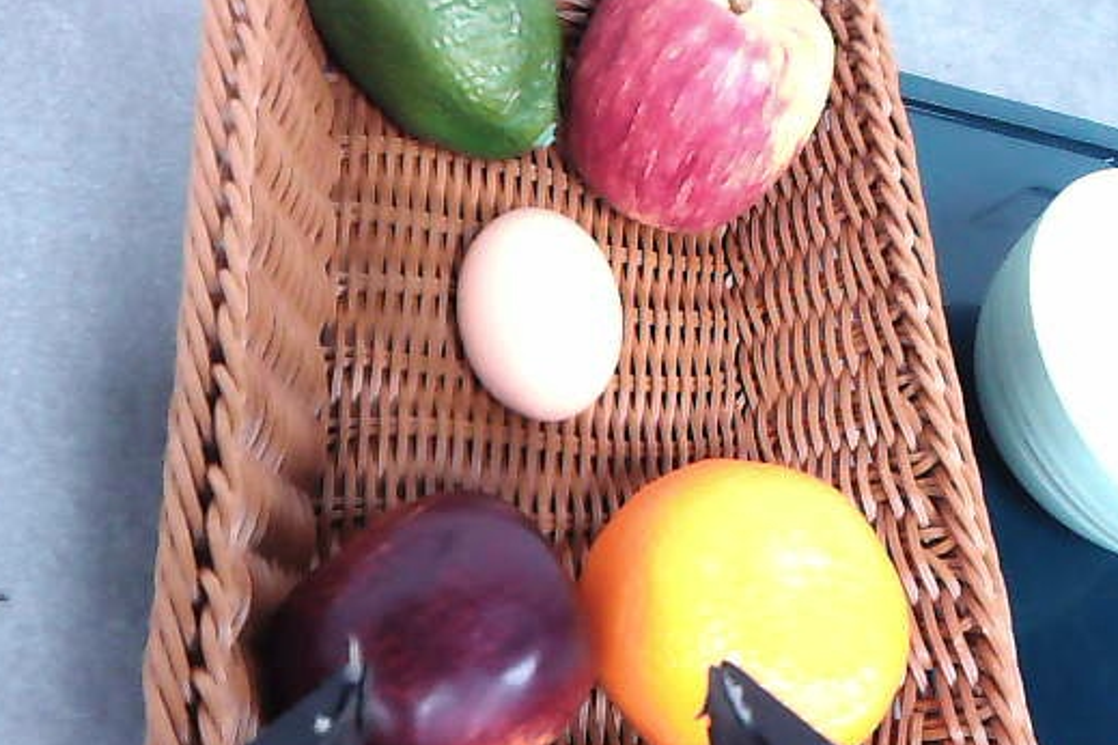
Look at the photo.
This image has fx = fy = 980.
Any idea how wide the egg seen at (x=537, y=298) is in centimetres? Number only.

4.3

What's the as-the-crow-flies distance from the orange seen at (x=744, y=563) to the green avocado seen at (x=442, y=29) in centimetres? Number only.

15.6

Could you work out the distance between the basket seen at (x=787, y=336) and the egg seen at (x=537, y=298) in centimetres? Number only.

9.1

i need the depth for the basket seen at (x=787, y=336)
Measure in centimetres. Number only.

30.0

